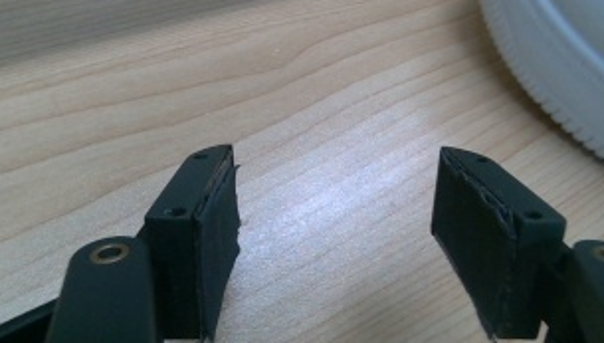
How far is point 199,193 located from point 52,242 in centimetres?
5.8

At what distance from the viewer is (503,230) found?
0.252 ft

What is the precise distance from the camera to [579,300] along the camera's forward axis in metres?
0.066

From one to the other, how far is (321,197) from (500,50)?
3.89 inches

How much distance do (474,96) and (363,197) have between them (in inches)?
2.79

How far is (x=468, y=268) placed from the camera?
0.301 feet

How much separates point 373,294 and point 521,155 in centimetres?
8.4

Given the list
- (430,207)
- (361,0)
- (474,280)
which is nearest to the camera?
(474,280)

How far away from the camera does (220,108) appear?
0.471ft

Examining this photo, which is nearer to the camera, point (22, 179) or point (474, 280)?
point (474, 280)

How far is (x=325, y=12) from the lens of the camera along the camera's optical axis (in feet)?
0.581

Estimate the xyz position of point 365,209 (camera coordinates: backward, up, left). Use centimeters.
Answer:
(-13.6, -1.2, -2.0)

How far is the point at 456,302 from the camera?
126mm

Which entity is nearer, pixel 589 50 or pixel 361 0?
pixel 589 50

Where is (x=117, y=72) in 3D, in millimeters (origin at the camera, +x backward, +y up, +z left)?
(-142, 32, 60)

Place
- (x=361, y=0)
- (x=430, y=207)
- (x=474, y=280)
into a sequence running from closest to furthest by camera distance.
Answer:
(x=474, y=280) → (x=430, y=207) → (x=361, y=0)

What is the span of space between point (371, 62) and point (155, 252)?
0.401 feet

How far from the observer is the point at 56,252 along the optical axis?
111 millimetres

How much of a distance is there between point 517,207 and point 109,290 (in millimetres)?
70

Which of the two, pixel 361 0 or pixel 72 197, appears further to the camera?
pixel 361 0

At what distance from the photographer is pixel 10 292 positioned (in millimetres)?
104

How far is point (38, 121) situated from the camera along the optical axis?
0.419ft

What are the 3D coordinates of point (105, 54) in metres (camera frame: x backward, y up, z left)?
(-0.145, 0.039, 0.065)
